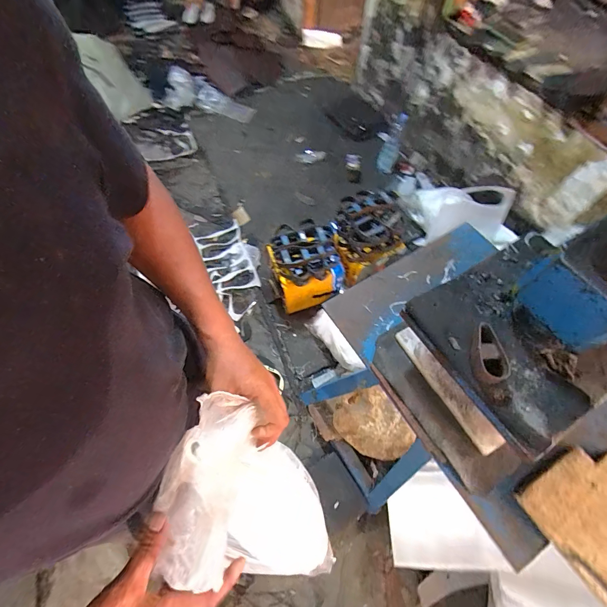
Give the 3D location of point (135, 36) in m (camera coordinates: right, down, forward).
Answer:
(-1.078, -1.717, 2.073)

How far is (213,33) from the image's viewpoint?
218.8 cm

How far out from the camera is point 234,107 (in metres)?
1.949

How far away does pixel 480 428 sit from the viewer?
50.7 cm

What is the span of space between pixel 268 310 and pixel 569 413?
114.7 cm

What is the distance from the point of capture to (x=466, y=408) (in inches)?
20.39

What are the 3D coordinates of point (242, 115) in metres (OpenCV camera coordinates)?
(-0.366, -1.126, 1.934)

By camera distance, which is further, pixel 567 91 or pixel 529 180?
pixel 529 180

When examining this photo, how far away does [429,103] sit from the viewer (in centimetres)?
159.4

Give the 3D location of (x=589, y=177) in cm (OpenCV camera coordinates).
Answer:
(102.1, -45.1, 115.0)

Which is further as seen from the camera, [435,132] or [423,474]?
[435,132]

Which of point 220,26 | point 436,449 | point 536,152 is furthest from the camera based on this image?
point 220,26

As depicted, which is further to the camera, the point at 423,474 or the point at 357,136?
the point at 357,136

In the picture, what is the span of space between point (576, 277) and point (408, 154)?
165.4 centimetres

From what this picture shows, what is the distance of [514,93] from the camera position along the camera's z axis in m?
1.208

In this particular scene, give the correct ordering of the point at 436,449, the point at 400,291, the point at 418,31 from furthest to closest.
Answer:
the point at 418,31 > the point at 400,291 > the point at 436,449

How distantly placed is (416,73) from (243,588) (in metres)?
2.290

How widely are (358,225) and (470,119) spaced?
2.619 ft

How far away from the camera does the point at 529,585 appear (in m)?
0.878

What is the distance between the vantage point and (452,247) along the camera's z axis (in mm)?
691

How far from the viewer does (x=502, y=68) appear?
1303mm

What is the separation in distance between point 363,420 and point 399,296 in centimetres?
55.2

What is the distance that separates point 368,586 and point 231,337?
1.082 m
